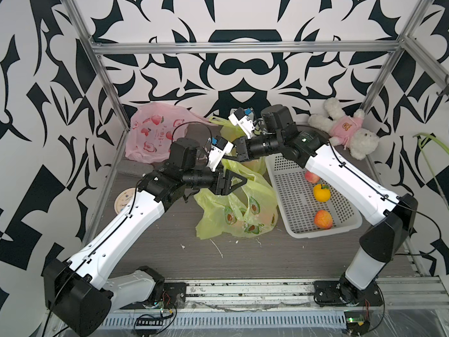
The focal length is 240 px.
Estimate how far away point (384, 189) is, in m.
0.479
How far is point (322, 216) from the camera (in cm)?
84.9
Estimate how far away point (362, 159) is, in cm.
107.6
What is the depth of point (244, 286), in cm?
78.0
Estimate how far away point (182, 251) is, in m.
0.847
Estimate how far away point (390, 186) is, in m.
1.019
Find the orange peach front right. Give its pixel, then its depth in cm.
(323, 219), 84.9 cm
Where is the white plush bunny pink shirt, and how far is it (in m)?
(348, 131), 1.096 m
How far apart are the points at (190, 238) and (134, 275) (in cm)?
27.1
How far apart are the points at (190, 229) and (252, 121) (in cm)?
47.5
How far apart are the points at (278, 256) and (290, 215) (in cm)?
15.9
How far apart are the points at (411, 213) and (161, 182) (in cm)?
49.7
